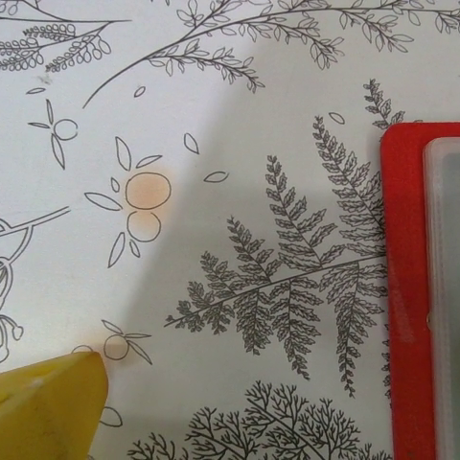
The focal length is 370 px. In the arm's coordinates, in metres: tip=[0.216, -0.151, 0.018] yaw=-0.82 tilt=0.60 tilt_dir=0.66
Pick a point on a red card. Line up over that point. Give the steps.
Red card: pixel (405, 139)
Going straight down, the gripper lands at: (289, 362)
Gap right in the image ~ 0.034 m
Gap up in the image ~ 0.061 m
Image right, in the arm's axes = (cos(yaw), sin(yaw)) = (cos(-0.82), sin(-0.82)) = (0.682, -0.731)
Image up, in the arm's axes = (-sin(yaw), cos(yaw)) = (0.731, 0.682)
Move = gap right * image right + gap up * image up = 0.034 * (0.682, -0.731) + 0.061 * (0.731, 0.682) = (0.068, 0.017) m
Goal = tip + move = (0.216, -0.151) + (0.068, 0.017) = (0.284, -0.134) m
Distance to move = sqrt(0.068**2 + 0.017**2) = 0.070 m
Lined up already (within 0.02 m)? 0.070 >= 0.02, so no
